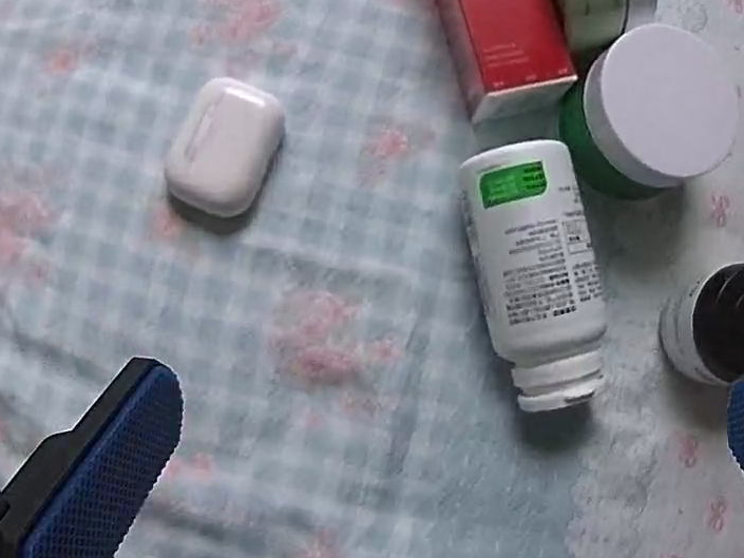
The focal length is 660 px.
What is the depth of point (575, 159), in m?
0.296
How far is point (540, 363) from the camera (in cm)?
26.4
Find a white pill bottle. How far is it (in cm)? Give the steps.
Location: (534, 271)
Edge pixels: (507, 145), (568, 405)
Apparent size = √((568 − 507)² + (405 − 145)²) = 267 px
Actual size ≈ 11.2 cm
Depth = focal length × actual size ÷ apparent size = 660 × 11.2 ÷ 267 = 27.7 cm
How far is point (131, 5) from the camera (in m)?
0.304
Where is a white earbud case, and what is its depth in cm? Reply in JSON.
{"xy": [226, 147], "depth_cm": 28.3}
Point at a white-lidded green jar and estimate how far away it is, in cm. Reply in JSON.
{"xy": [653, 113], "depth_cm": 26.9}
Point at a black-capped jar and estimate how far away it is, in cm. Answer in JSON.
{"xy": [735, 324], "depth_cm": 26.9}
